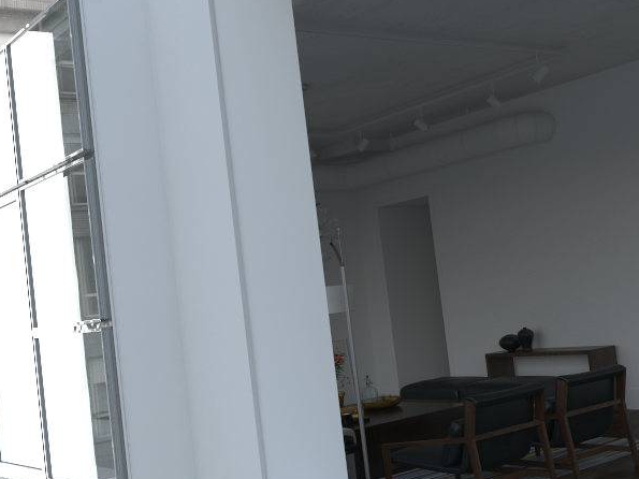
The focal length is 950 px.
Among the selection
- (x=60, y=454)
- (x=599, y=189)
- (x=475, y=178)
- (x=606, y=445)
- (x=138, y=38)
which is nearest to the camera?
(x=138, y=38)

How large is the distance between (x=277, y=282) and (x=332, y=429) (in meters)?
0.57

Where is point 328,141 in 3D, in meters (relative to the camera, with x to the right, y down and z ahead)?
(0.10, -1.16, 11.21)

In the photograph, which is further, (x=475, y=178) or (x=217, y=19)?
(x=475, y=178)

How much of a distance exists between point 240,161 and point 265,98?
0.27 m

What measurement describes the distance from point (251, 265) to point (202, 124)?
3.52 feet

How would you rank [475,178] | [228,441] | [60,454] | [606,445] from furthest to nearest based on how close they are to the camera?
[60,454] > [475,178] > [606,445] > [228,441]

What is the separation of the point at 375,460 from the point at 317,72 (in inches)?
123

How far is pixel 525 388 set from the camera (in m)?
5.89

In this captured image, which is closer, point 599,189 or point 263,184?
point 263,184

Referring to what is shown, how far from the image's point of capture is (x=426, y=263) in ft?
40.1

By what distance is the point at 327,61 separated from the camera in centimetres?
748

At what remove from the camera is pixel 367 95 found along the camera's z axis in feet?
29.2

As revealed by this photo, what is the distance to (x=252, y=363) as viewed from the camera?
10.9ft

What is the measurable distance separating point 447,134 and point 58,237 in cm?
1300

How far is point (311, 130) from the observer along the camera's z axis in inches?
409

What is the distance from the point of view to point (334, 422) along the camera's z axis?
3.49 metres

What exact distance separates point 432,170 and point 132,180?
22.8 ft

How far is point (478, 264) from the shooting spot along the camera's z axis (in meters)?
10.5

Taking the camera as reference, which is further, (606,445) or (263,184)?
(606,445)

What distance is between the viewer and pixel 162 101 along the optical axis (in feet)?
14.8

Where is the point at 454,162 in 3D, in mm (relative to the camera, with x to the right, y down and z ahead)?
(1526, -866, 10701)

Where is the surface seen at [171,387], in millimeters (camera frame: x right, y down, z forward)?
(-682, 680, 4404)
